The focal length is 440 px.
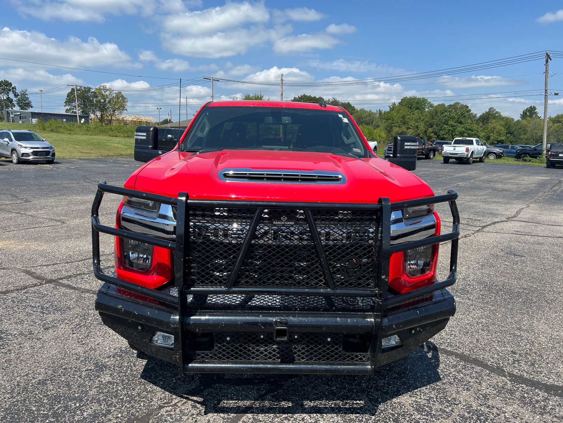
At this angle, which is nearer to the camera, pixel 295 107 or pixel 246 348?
pixel 246 348

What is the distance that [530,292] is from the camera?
4898 millimetres

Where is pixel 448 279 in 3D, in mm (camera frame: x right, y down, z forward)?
(1017, 414, 2662)

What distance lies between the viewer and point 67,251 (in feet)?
19.8

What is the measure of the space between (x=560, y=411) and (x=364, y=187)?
72.7 inches

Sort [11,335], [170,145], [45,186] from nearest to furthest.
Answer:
[11,335]
[170,145]
[45,186]

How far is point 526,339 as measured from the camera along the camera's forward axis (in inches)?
146

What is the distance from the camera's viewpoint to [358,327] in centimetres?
224

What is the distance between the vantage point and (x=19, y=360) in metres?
3.12

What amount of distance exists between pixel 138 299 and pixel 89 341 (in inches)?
53.0

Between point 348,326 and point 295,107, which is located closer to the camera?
point 348,326

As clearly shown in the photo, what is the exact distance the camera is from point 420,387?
291 centimetres

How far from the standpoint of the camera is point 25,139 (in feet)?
74.6

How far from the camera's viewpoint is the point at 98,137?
5453 centimetres

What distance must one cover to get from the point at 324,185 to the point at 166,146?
222 centimetres

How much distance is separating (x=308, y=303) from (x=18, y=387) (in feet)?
6.51

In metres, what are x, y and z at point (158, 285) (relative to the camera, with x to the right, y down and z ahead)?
(-0.69, 0.41, 2.46)

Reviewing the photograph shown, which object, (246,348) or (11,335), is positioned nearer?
(246,348)

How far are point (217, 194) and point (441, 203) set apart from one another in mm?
10925

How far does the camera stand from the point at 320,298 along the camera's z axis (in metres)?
2.37

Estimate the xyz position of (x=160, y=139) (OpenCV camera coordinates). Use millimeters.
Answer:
(-1164, -699, 4230)

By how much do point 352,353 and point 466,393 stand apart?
107 centimetres

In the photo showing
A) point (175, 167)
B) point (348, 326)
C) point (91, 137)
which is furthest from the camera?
point (91, 137)
